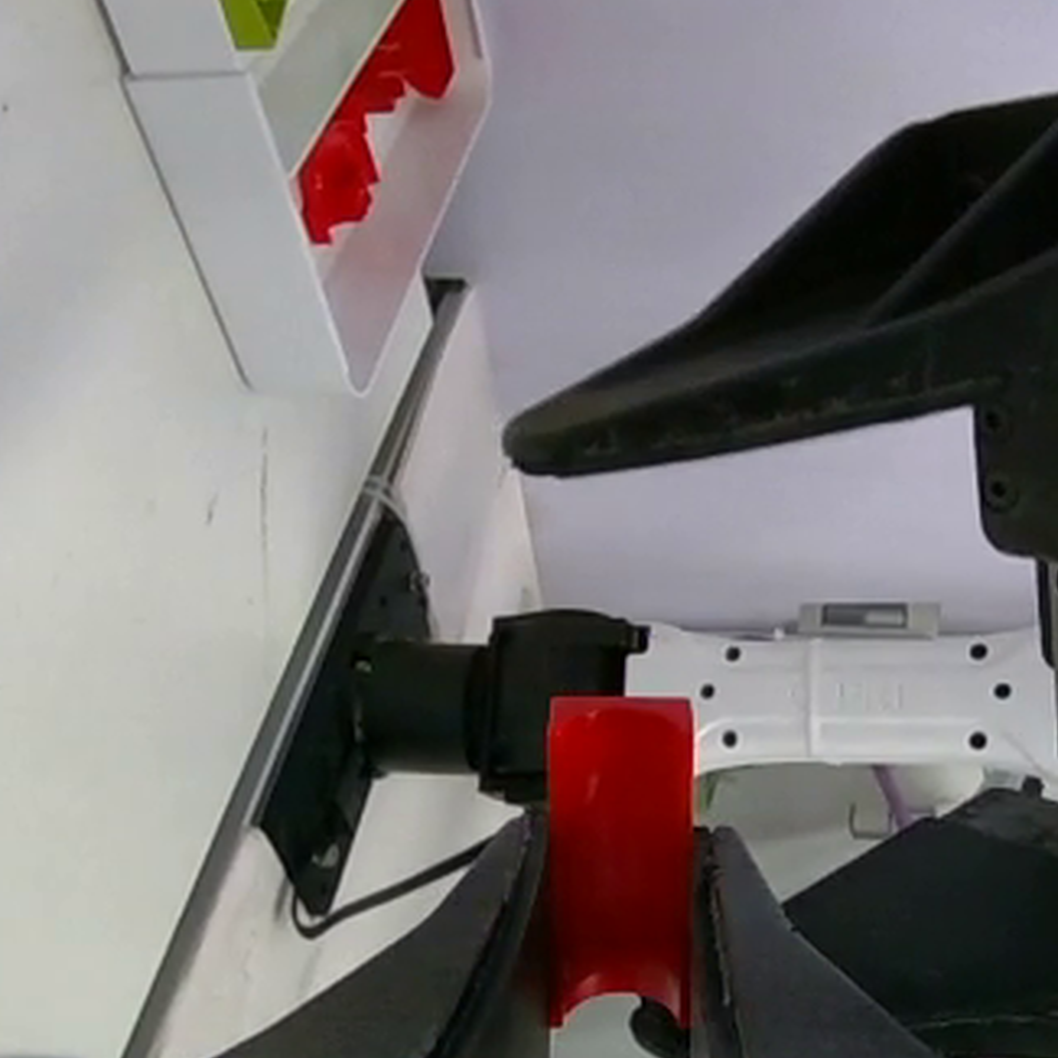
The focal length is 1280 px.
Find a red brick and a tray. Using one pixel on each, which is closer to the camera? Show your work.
Red brick: pixel (616, 857), depth ≈ 13.8 cm
Tray: pixel (275, 245), depth ≈ 44.6 cm
Comparison: 13.8 < 44.6
Closer: red brick
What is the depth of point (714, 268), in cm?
72.8
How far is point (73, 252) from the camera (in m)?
0.39
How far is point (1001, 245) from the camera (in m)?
0.14
